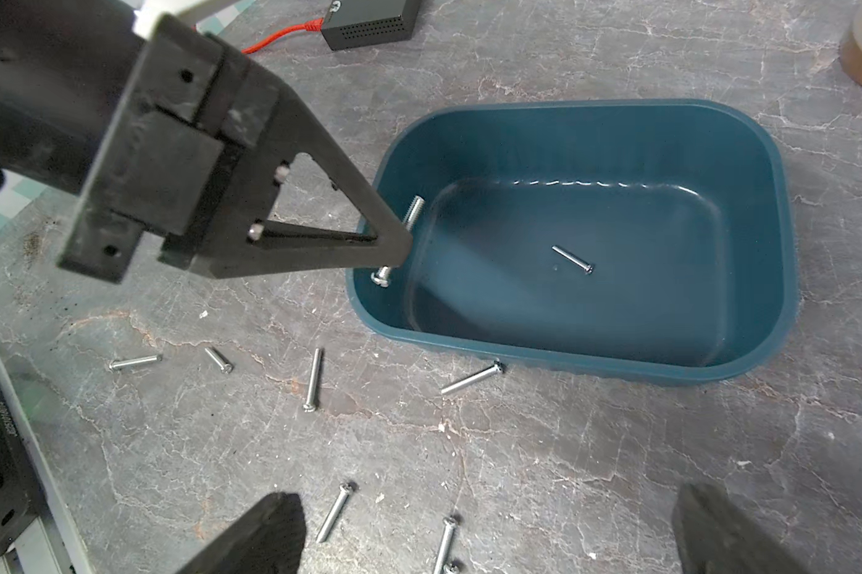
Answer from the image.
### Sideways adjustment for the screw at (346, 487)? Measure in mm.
92 to the left

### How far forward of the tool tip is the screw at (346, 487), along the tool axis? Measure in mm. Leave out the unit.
120

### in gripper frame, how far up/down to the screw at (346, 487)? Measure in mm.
138 down

